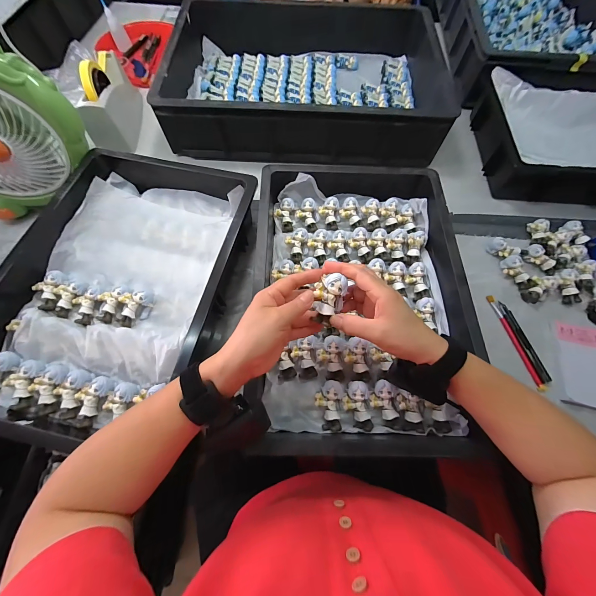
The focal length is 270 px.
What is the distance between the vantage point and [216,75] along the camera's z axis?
67.4 cm

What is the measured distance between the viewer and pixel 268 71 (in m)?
0.677

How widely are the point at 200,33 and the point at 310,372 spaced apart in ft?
2.867

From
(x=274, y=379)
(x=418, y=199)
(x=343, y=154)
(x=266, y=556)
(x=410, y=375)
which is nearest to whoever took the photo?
(x=266, y=556)

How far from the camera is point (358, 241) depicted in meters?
0.468

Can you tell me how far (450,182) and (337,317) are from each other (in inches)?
21.57

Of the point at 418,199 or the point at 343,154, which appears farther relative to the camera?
the point at 343,154

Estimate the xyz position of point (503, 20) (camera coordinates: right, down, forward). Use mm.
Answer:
(542, -733, 705)

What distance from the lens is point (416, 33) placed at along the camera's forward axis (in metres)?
0.667

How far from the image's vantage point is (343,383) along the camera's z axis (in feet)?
1.292

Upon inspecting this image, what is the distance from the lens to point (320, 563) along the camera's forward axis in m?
0.213

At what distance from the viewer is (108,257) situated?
458mm

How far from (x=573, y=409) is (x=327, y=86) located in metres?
0.808

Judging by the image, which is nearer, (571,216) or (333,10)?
(571,216)

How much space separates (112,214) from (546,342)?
2.538 ft

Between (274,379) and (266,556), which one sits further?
(274,379)

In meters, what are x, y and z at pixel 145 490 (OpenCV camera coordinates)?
(-0.141, 0.178, 0.247)

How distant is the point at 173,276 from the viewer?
1.470 feet

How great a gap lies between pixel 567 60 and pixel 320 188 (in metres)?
0.616

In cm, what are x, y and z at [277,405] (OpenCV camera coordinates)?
(-2.9, 15.3, 37.7)

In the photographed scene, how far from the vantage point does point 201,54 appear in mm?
700

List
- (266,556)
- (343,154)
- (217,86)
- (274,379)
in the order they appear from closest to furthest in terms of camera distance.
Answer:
(266,556), (274,379), (343,154), (217,86)

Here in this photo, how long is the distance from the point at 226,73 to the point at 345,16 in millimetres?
341
